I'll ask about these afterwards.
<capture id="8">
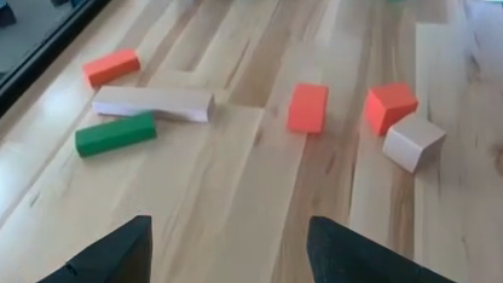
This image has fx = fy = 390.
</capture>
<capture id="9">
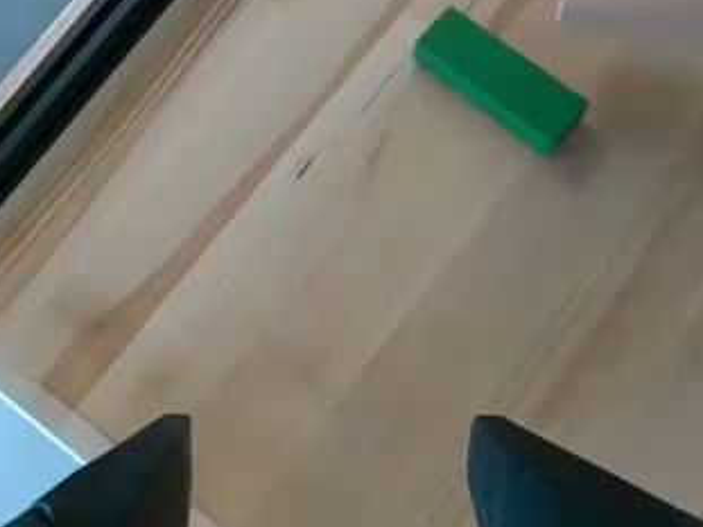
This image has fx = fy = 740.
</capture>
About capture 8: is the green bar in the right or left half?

left

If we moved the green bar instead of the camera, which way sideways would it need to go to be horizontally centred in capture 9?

left

